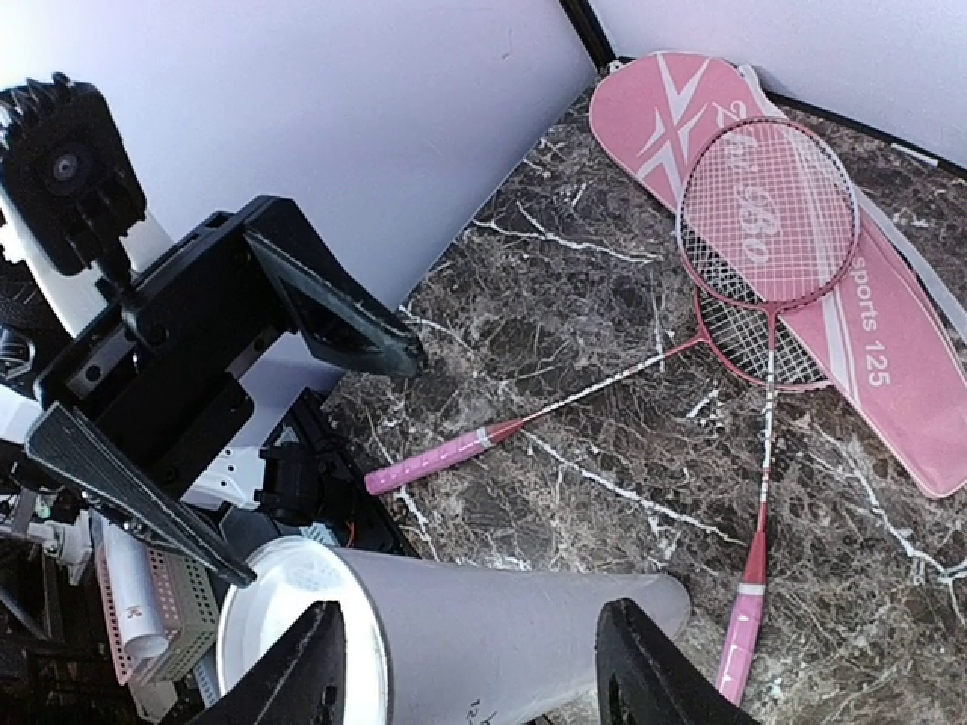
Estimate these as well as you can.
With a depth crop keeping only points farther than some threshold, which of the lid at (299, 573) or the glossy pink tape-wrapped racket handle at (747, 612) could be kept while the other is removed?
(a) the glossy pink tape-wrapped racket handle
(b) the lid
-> a
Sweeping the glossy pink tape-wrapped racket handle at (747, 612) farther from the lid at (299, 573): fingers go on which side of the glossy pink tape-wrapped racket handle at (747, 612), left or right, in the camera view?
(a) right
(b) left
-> b
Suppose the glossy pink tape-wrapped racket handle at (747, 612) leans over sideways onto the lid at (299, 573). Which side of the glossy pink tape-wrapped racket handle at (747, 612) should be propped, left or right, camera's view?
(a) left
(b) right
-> a
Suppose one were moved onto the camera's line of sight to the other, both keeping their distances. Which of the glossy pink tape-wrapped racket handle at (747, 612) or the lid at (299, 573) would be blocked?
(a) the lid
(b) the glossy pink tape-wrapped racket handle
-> b
